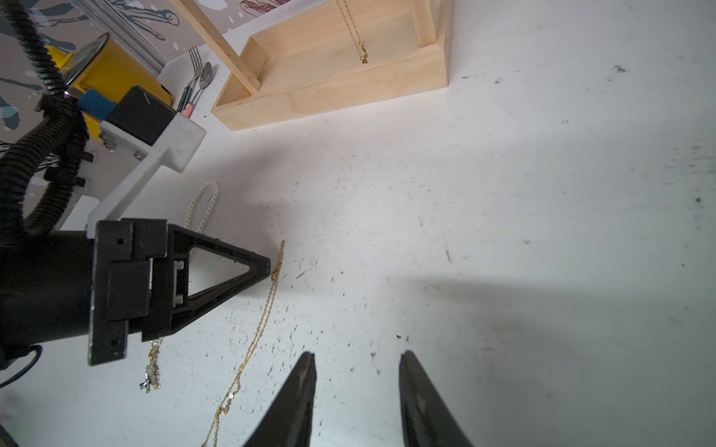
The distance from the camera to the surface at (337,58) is 334 millimeters.
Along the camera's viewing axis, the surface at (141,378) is 245 millimeters out.
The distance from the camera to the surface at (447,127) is 219 millimeters.
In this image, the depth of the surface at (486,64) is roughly 230 millimeters.
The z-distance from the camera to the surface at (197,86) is 507 millimeters.
